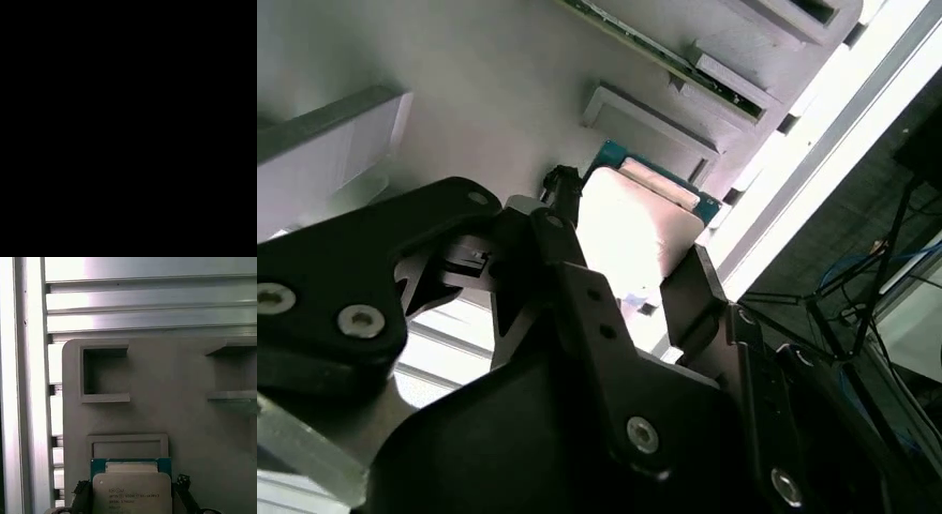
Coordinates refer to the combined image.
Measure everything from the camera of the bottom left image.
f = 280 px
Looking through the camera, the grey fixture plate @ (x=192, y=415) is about 21.1 cm away.
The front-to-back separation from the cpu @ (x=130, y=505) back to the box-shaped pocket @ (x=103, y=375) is 6.2 cm.
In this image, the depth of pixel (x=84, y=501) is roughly 12.9 cm.
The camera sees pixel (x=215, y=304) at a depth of 22.4 cm.
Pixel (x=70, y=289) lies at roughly 21.7 cm from the camera.
